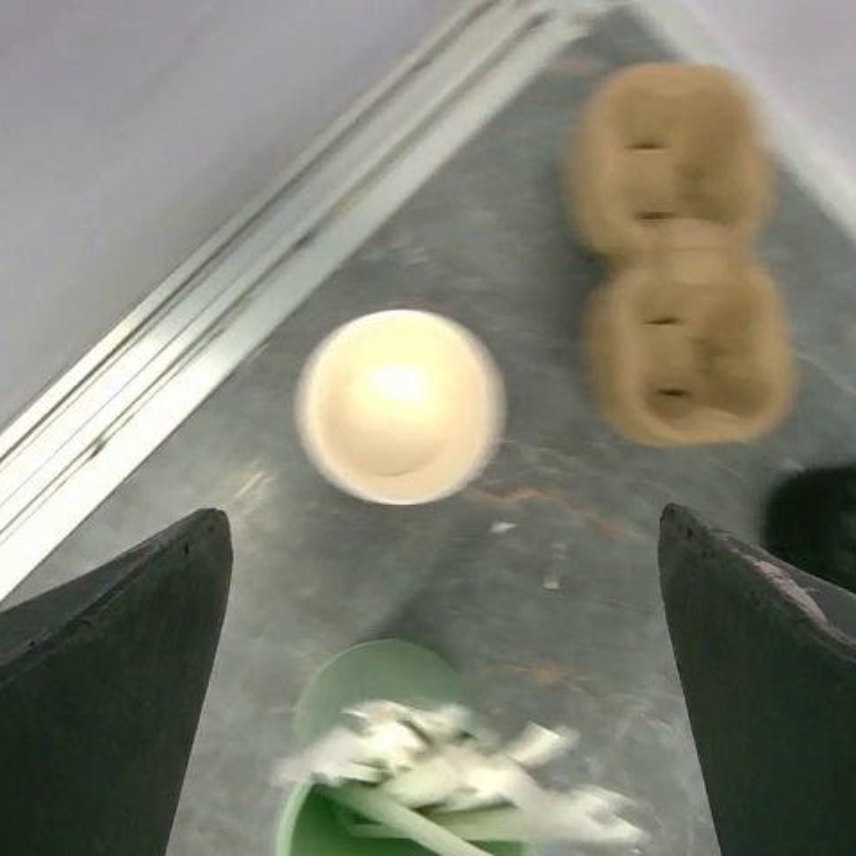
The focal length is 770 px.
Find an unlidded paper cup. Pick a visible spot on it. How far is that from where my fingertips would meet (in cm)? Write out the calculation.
Where the fingertips would meet: pixel (441, 527), depth ≈ 14.9 cm
Unlidded paper cup: pixel (402, 403), depth ≈ 36.0 cm
Ahead = object depth - fingertip depth = 36.0 - 14.9 = 21.1 cm
Right of the fingertips ≈ -2.1 cm
Down from the fingertips ≈ -3.1 cm
Total distance = sqrt(ahead^2 + right^2 + down^2) = sqrt(21.1^2 + (-2.1)^2 + (-3.1)^2) = 21.4 cm
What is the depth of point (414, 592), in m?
0.47
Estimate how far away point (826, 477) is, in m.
0.47
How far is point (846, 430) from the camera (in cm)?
52.9
